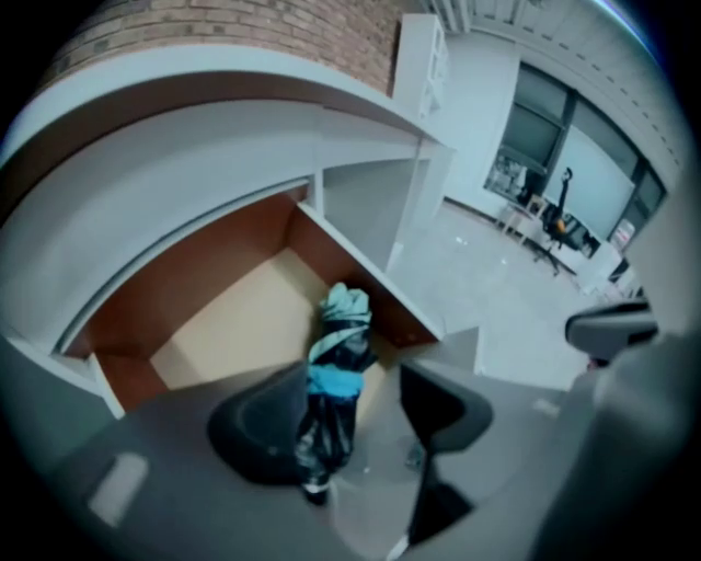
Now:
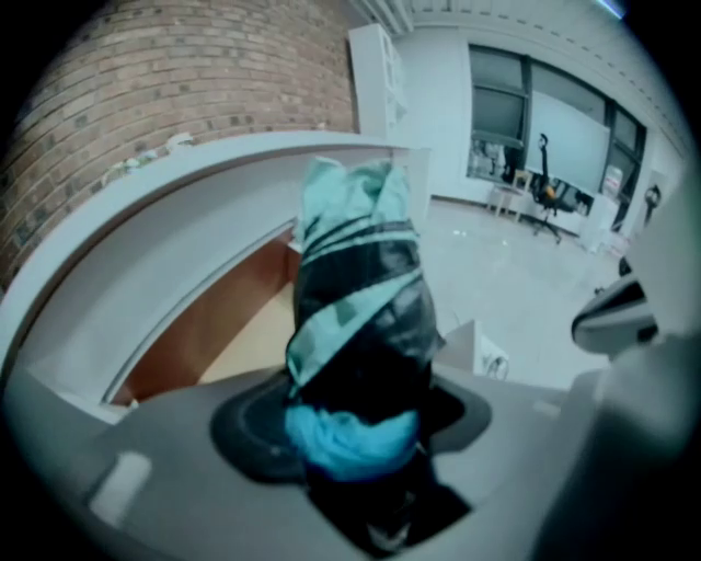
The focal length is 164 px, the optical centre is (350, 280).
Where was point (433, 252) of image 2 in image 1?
[433, 252]
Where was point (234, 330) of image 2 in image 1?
[218, 287]
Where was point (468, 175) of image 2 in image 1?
[485, 187]
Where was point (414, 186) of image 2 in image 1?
[431, 183]
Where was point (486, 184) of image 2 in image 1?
[501, 200]
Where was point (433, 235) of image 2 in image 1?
[437, 235]
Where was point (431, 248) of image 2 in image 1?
[432, 247]
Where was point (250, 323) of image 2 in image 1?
[237, 283]
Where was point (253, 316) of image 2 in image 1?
[242, 275]
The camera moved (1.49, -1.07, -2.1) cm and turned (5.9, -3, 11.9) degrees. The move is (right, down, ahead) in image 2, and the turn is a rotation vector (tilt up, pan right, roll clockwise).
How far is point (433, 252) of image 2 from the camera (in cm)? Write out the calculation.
Same point in image 1: (433, 252)
Lens distortion: small
With the camera's turn undone = (433, 252) rotated by (-5.9, 3, -11.9) degrees = (436, 251)
Parallax in x = 436 - 433 = 3 px, too small to triangulate
Depth ≈ 120.4 cm
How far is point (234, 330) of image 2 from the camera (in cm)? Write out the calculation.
Same point in image 1: (218, 287)
Lens distortion: too large to triangulate
Depth ≈ 21.4 cm
